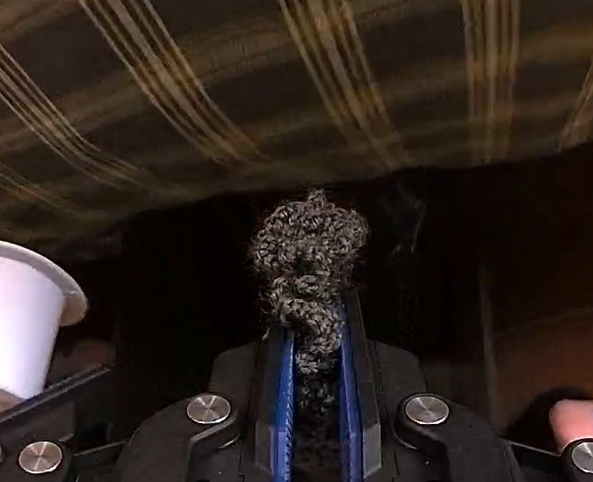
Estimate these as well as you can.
How far apart are the point at column 403, row 369 and the point at column 157, row 458 in real space, point to point?
=> The Euclidean distance from the point at column 403, row 369 to the point at column 157, row 458 measures 4.7 centimetres.
How far apart are the point at column 582, row 80 and the point at column 457, row 419 in real space, point to point?
=> The Euclidean distance from the point at column 582, row 80 to the point at column 457, row 419 measures 11.3 centimetres.
How far apart are the point at column 331, row 85 and the point at column 158, row 456 in real space, point to point?
=> The Euclidean distance from the point at column 331, row 85 to the point at column 158, row 456 measures 9.6 centimetres.
Note to self: check how much farther the point at column 331, row 85 is from the camera than the point at column 157, row 458.
=> Taking the point at column 157, row 458 as the reference, the point at column 331, row 85 is farther away by 6.2 centimetres.
i need the depth for the point at column 158, row 456
=> Judging by eye, the point at column 158, row 456 is 7.0 centimetres from the camera.
Depth check: which is nearer the camera, the point at column 403, row 369 or the point at column 582, row 80?
=> Of the point at column 403, row 369 and the point at column 582, row 80, the shallower in depth is the point at column 403, row 369.
Where along the depth axis is the point at column 457, row 419, counting from the camera?
=> In this image, the depth of the point at column 457, row 419 is roughly 7.6 centimetres.
